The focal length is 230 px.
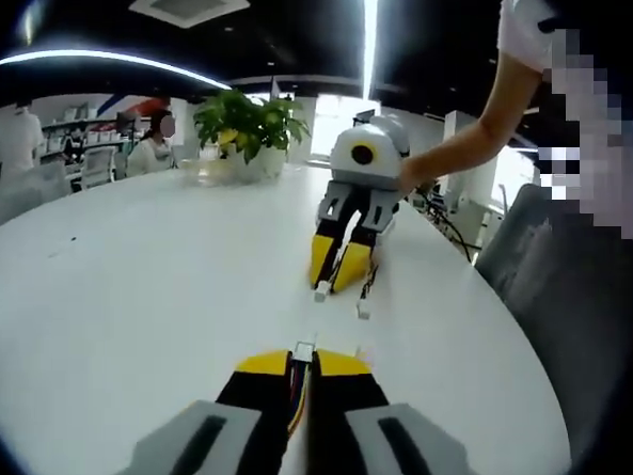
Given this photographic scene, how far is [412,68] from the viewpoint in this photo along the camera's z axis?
2.790 meters

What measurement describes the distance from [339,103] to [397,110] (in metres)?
1.376

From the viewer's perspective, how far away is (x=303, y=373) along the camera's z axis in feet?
0.347

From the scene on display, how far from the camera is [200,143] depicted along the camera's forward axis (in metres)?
0.651

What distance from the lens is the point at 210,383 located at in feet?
0.298

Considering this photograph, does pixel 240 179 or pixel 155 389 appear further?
pixel 240 179

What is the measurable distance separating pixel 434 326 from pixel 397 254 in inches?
5.63

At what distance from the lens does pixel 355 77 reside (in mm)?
3737

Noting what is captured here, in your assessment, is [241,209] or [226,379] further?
[241,209]

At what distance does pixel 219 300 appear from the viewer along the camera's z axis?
0.158m

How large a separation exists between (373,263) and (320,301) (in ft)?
0.341

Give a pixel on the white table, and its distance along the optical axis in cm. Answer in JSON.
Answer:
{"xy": [126, 280], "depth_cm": 15.0}

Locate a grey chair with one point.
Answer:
(564, 301)

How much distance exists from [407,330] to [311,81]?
17.742 ft

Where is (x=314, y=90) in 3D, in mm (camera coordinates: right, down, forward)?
(-7, -3493, 4516)

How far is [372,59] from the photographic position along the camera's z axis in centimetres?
261.3

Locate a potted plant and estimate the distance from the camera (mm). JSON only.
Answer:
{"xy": [246, 125], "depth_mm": 573}

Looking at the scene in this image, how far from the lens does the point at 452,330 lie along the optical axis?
0.505 feet

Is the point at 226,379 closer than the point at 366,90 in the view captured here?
Yes

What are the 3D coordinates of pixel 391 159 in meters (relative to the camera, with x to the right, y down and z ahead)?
(0.078, -0.081, 0.215)
